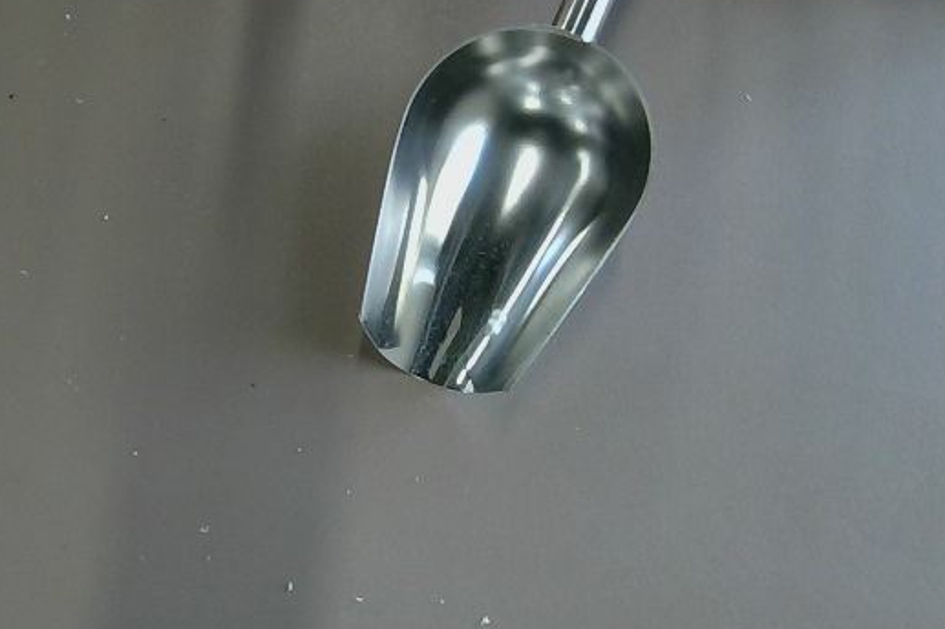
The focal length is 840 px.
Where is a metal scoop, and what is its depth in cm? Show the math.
Pixel: (523, 147)
Endpoints: (437, 65), (650, 136)
Size in the image = sqrt((650 - 437)^2 + (136 - 65)^2) = 225 px
Physical size: about 8.9 cm
Distance from the camera = focal length * physical size / size in the image = 840 * 8.9 / 225 = 33.2 cm
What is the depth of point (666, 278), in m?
0.36
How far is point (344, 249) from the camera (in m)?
0.37
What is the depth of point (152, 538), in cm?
35.6
